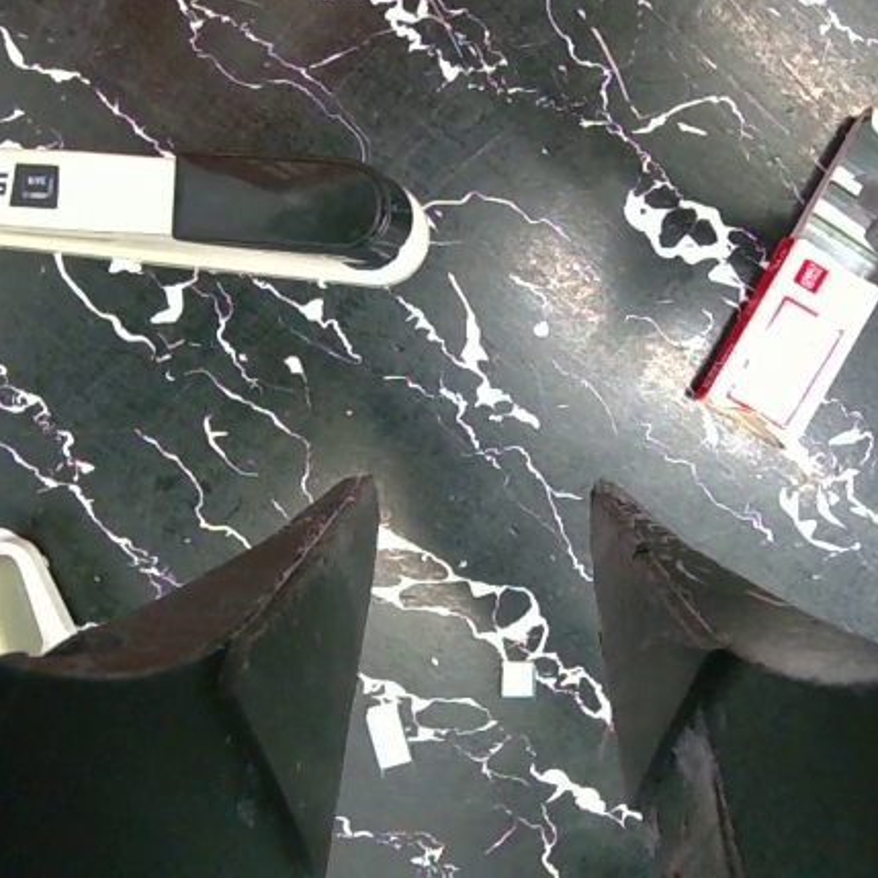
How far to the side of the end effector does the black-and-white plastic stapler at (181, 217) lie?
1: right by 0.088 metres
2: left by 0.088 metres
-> 2
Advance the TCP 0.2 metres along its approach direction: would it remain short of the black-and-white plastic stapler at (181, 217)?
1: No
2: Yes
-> 1
